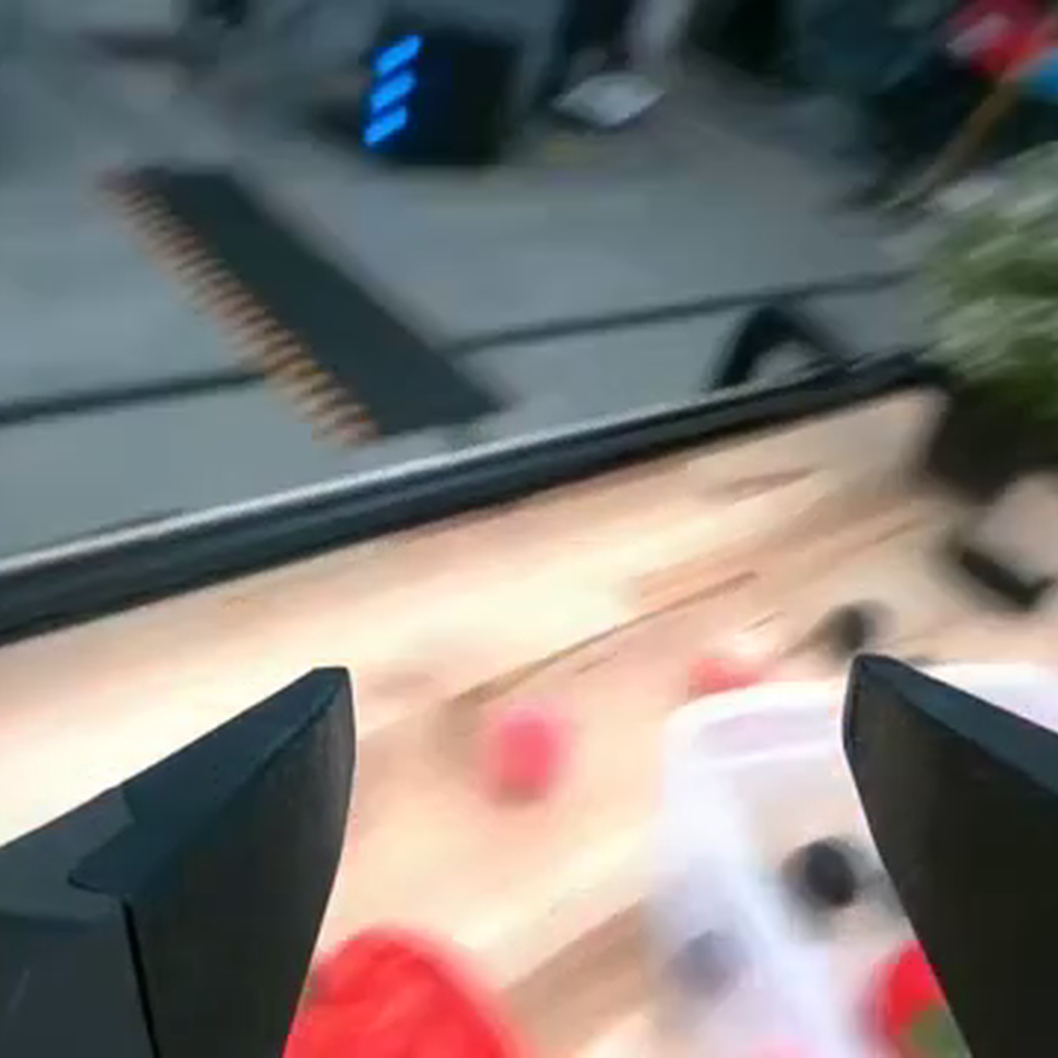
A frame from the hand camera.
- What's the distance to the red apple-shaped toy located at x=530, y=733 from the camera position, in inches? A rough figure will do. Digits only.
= 13
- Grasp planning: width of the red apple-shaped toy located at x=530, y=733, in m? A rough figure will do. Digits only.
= 0.03
